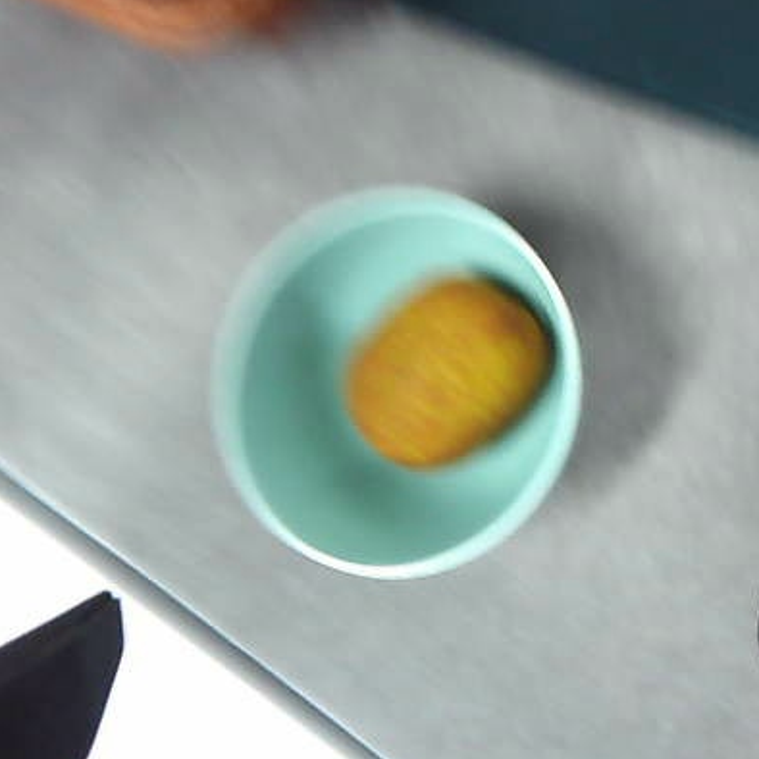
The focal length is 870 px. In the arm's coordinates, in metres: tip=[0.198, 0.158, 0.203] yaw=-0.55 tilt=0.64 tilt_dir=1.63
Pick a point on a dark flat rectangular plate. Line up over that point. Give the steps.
Dark flat rectangular plate: at (736, 45)
Where the gripper would land: (653, 570)
Offset right in the image ≈ 0.032 m
Offset up in the image ≈ 0.175 m
Image right, in the arm's axes = (cos(yaw), sin(yaw)) = (cos(-0.55), sin(-0.55)) = (0.853, -0.523)
Image up, in the arm's axes = (-sin(yaw), cos(yaw)) = (0.523, 0.853)
Move = offset right × image right + offset up × image up = 0.032 × (0.853, -0.523) + 0.175 × (0.523, 0.853) = (0.119, 0.133) m
Goal = tip + move = (0.198, 0.158) + (0.119, 0.133) = (0.317, 0.291) m
Length of the move = √(0.119² + 0.133²) = 0.178 m
Lined up to begin with (within 0.02 m)? 0.178 ≥ 0.02, so no
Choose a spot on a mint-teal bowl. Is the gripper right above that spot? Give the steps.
Mint-teal bowl: at (284, 430)
Where the gripper would land: (653, 570)
Offset right in the image ≈ -0.120 m
Offset up in the image ≈ 0.047 m
Image right, in the arm's axes = (cos(yaw), sin(yaw)) = (cos(-0.55), sin(-0.55)) = (0.853, -0.523)
Image up, in the arm's axes = (-sin(yaw), cos(yaw)) = (0.523, 0.853)
Move = offset right × image right + offset up × image up = -0.120 × (0.853, -0.523) + 0.047 × (0.523, 0.853) = (-0.078, 0.103) m
Goal = tip + move = (0.198, 0.158) + (-0.078, 0.103) = (0.120, 0.261) m
Length of the move = √((-0.078)² + 0.103²) = 0.129 m
Lined up (within 0.02 m)? 0.129 ≥ 0.02, so no
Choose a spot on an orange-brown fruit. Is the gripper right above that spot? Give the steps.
Orange-brown fruit: at (447, 372)
Where the gripper would land: (653, 570)
Offset right in the image ≈ -0.054 m
Offset up in the image ≈ 0.062 m
Image right, in the arm's axes = (cos(yaw), sin(yaw)) = (cos(-0.55), sin(-0.55)) = (0.853, -0.523)
Image up, in the arm's axes = (-sin(yaw), cos(yaw)) = (0.523, 0.853)
Move = offset right × image right + offset up × image up = -0.054 × (0.853, -0.523) + 0.062 × (0.523, 0.853) = (-0.014, 0.081) m
Goal = tip + move = (0.198, 0.158) + (-0.014, 0.081) = (0.184, 0.239) m
Length of the move = √((-0.014)² + 0.081²) = 0.082 m
Lined up (within 0.02 m)? 0.082 ≥ 0.02, so no
